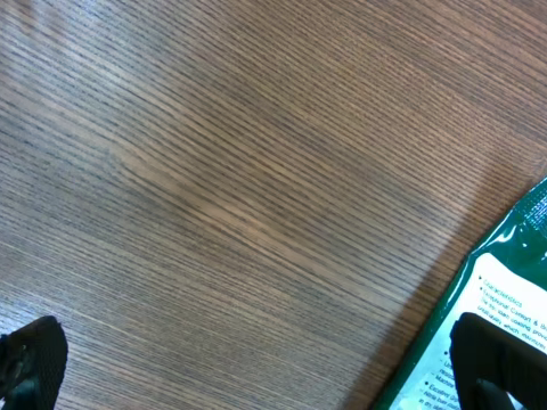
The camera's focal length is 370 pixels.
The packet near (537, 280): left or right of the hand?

Should be right.

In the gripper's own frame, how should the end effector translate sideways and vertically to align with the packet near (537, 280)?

It's 12.9 centimetres to the right and 3.3 centimetres down.

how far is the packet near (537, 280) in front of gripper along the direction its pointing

The packet near (537, 280): 6.6 centimetres.

